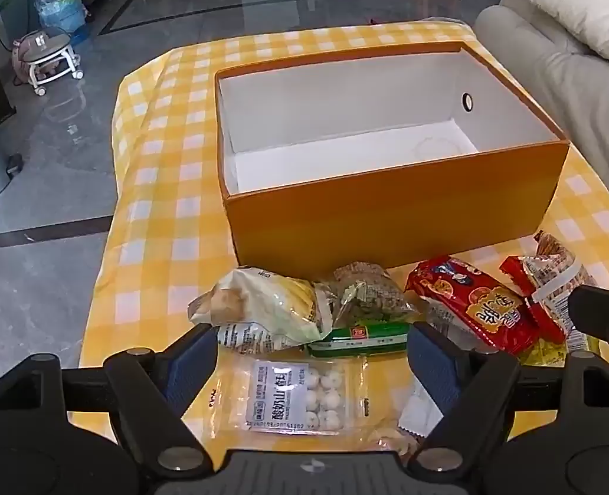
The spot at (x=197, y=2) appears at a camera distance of 234 cm.
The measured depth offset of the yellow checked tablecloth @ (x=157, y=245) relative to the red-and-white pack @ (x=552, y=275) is 13 cm.
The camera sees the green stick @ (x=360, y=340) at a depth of 33 cm.
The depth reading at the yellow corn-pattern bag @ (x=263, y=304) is 31 cm.
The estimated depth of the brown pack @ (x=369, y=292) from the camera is 34 cm.
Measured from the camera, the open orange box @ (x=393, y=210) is 34 cm away.
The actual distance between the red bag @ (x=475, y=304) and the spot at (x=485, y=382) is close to 26 cm.
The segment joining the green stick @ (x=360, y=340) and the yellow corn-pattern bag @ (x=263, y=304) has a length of 8 cm.
